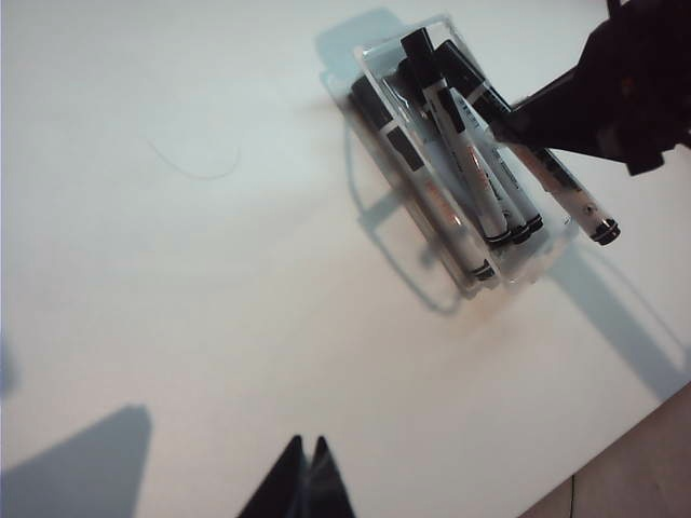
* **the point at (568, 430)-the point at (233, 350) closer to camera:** The point at (233, 350)
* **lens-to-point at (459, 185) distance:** 30.2 centimetres
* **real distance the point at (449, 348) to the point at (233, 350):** 13.2 centimetres
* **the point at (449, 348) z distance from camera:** 29.3 centimetres
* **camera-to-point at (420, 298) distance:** 29.2 centimetres
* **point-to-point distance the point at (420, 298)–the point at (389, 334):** 3.3 centimetres
